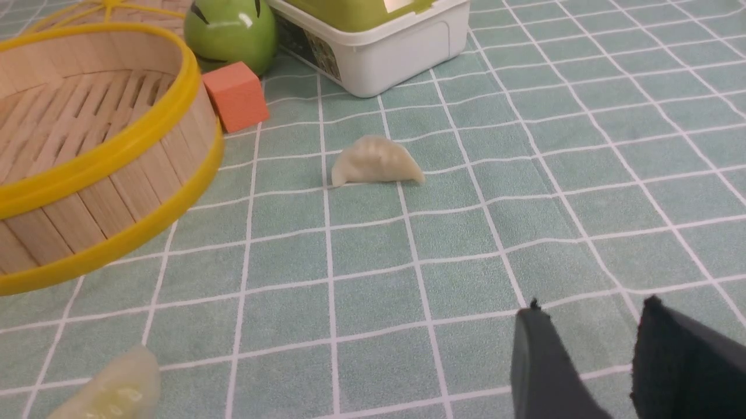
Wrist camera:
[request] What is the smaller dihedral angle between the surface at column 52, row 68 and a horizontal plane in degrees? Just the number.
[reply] 86
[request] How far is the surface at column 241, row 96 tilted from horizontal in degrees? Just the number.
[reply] 89
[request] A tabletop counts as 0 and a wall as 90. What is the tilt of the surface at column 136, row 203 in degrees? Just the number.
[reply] 90
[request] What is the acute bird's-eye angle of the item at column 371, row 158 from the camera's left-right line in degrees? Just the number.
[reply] 6
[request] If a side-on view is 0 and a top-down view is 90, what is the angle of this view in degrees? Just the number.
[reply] 42
